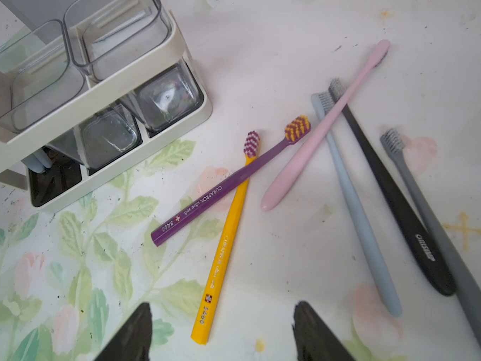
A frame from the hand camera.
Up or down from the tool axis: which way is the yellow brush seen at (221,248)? Move down.
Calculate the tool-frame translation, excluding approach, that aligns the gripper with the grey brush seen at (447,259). Aligning the claw with the grey brush seen at (447,259) in gripper coordinates takes 0.162 metres right and 0.040 metres down.
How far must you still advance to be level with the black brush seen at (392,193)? The black brush seen at (392,193): 0.105 metres.
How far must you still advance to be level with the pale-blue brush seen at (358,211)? The pale-blue brush seen at (358,211): 0.102 metres.
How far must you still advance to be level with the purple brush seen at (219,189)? The purple brush seen at (219,189): 0.132 metres.
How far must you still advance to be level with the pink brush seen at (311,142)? The pink brush seen at (311,142): 0.147 metres.
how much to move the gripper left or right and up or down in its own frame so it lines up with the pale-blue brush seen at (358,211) It's 0.111 metres right and 0.024 metres down.
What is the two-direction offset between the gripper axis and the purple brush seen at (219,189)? The gripper should go 0.004 metres left and 0.023 metres down.
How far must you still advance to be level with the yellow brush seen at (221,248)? The yellow brush seen at (221,248): 0.099 metres.
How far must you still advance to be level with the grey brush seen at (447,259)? The grey brush seen at (447,259): 0.068 metres.
